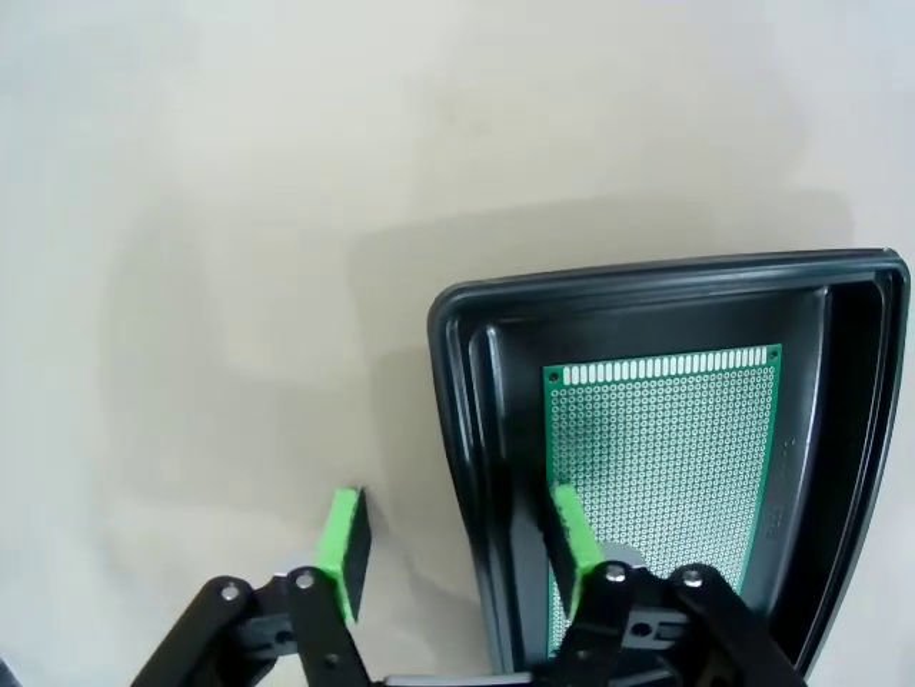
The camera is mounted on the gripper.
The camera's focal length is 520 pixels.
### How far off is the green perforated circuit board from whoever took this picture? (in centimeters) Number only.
15.4

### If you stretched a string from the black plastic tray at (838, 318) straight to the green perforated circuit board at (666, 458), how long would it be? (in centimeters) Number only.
7.5

